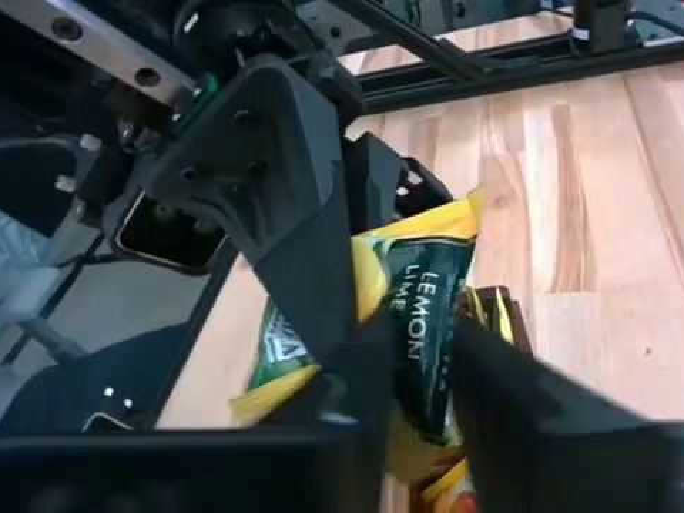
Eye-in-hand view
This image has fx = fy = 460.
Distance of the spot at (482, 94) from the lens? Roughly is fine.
0.51 meters.
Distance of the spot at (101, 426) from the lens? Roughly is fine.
0.32 meters.
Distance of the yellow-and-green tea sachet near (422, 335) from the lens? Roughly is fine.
0.10 meters.
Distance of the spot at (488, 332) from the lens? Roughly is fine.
0.09 meters.
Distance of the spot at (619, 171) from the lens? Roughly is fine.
0.36 meters.
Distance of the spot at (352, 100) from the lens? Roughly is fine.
0.17 meters.
